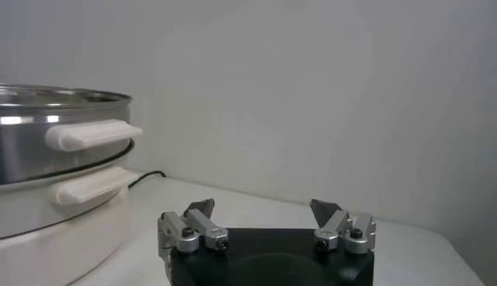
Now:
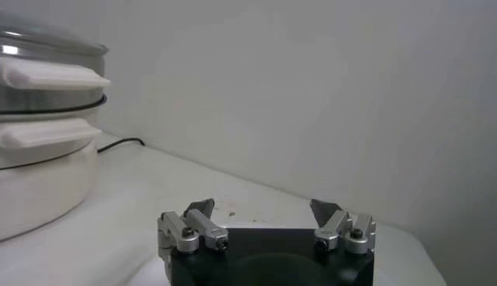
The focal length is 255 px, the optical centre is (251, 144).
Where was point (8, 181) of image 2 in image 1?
[65, 233]
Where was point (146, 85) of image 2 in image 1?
[161, 120]
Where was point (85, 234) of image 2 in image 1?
[130, 272]
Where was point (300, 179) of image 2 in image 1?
[320, 192]
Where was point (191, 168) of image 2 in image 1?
[213, 193]
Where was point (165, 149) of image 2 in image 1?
[186, 178]
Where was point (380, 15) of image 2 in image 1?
[376, 30]
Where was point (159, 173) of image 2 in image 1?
[185, 203]
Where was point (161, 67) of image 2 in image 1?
[173, 101]
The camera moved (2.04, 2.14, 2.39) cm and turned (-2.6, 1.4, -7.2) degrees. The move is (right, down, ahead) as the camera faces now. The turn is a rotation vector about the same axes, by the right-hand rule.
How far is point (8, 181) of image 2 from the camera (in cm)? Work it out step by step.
Same point in image 1: (65, 233)
Lens distortion: small
With the camera's turn undone = (65, 233) rotated by (2.6, -1.4, 7.2) degrees = (49, 197)
Disparity in x = 49 − 8 = 41 px
Pixels from centre = 49 − 251 = -202 px
Depth = (focal length × move right − pixels from centre × move ahead) / disparity = (255 × 2.04 − (-202) × 2.39) / 41 = (520.2 − (-482.78)) / 41 = 1002.98 / 41 = 24.5 cm
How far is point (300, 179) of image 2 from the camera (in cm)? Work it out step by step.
Same point in image 1: (320, 192)
Lens distortion: small
With the camera's turn undone = (320, 192) rotated by (2.6, -1.4, 7.2) degrees = (307, 188)
Disparity in y = 188 − 179 = 9 px, too small to triangulate
Depth by eye ≈ 53.7 cm
